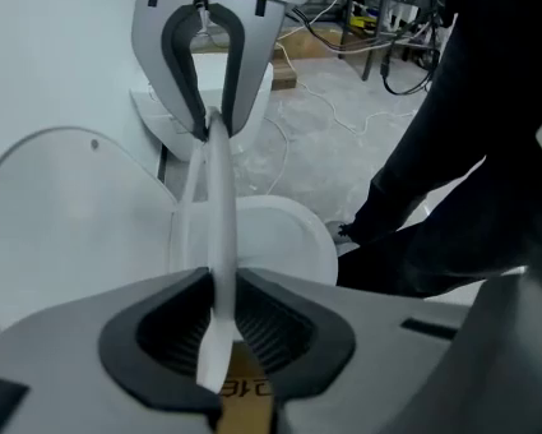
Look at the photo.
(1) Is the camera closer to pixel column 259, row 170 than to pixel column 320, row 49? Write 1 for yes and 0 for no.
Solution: 1
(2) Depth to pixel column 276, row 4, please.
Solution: 7.5 cm
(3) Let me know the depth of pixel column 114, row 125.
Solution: 50.9 cm
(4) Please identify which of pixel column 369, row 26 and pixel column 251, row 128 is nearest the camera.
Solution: pixel column 251, row 128
